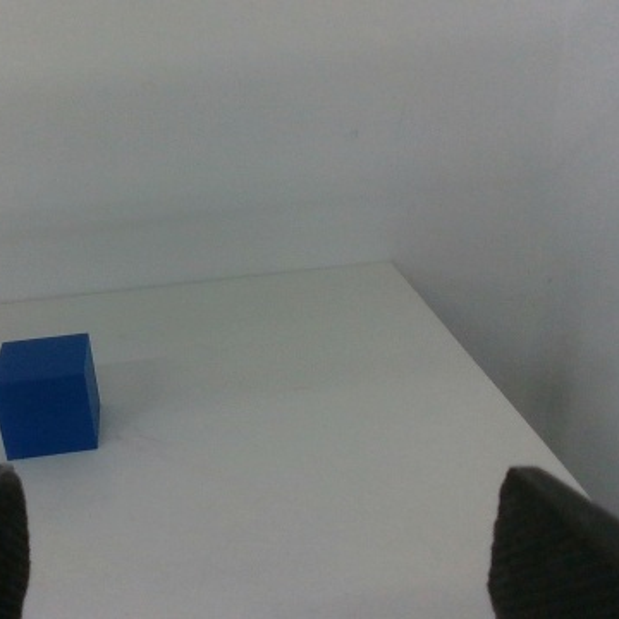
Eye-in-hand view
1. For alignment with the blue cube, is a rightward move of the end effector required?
No
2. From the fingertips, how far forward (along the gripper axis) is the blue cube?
289 mm
